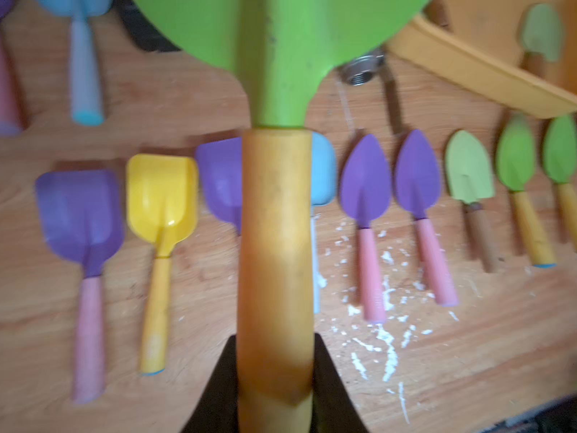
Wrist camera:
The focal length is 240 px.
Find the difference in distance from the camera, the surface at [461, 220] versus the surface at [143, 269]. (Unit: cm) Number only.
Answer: 11
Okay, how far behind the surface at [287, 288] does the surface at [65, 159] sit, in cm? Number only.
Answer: 17
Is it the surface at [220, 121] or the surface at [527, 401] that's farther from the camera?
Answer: surface at [527, 401]
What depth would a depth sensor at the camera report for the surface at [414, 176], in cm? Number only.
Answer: 34
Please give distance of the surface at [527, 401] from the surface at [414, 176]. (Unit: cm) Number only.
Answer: 35
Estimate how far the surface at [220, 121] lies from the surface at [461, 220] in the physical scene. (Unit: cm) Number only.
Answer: 36
